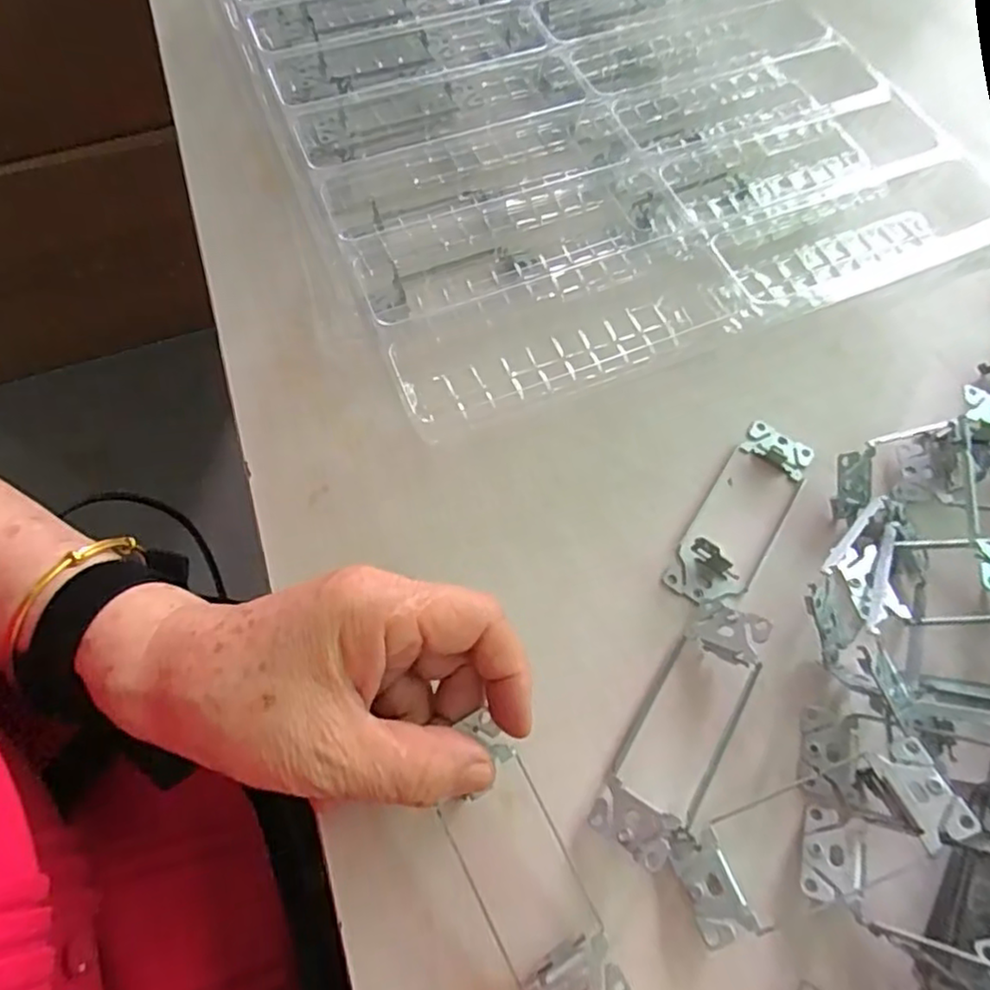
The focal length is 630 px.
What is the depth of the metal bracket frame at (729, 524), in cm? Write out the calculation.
Edge pixels: (784, 434), (692, 603)
Real size ≈ 9.2 cm
Size in the image = √((784 - 692)² + (603 - 434)²) = 192 px
Depth = focal length × real size / size in the image = 630 × 9.2 / 192 = 30.2 cm
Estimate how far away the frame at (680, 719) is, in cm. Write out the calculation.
Edge pixels: (735, 607), (627, 850)
Real size ≈ 10.9 cm
Size in the image = √((735 - 627)² + (850 - 607)²) = 266 px
Depth = focal length × real size / size in the image = 630 × 10.9 / 266 = 25.8 cm
